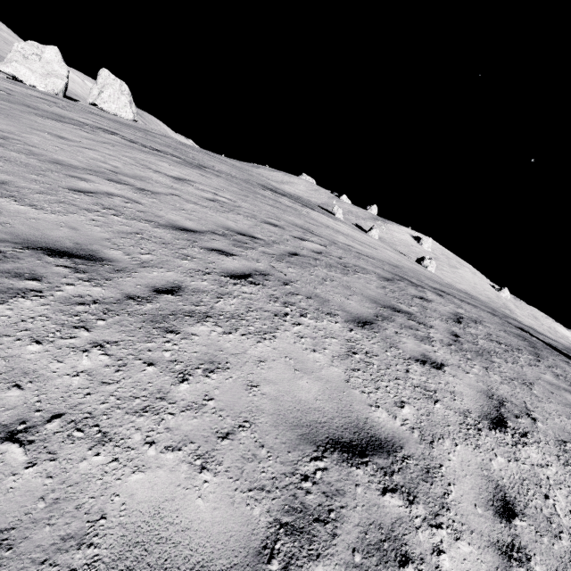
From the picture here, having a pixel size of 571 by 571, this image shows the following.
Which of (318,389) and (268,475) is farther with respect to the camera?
(318,389)

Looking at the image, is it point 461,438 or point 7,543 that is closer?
point 7,543

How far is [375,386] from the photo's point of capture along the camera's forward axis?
339cm

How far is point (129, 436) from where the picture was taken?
6.51ft

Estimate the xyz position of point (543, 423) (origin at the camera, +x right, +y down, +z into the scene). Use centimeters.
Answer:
(365, 195, 403)

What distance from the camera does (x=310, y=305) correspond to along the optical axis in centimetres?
468

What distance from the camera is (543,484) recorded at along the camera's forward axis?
9.63ft

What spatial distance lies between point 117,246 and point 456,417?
5.18 metres

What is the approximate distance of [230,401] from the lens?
8.26 feet

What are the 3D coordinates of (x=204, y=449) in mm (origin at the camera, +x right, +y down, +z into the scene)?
(-588, 1192, 2078)

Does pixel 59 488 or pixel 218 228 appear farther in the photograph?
pixel 218 228

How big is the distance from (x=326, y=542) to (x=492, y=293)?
8134 cm

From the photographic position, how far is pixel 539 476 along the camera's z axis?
3016mm

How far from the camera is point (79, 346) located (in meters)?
2.50

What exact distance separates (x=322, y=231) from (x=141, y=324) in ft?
35.1

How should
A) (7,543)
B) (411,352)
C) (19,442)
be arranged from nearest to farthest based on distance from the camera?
(7,543)
(19,442)
(411,352)

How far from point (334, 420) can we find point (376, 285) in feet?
17.4

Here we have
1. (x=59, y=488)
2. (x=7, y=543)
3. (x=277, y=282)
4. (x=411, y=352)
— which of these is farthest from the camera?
(x=277, y=282)

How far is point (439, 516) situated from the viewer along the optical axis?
2.25 meters

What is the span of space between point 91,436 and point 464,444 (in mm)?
3473

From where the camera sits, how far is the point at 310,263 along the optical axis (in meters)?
7.12

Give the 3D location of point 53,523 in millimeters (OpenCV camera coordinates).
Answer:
(-1213, 1241, 1490)

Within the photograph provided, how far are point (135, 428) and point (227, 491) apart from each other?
0.78 m
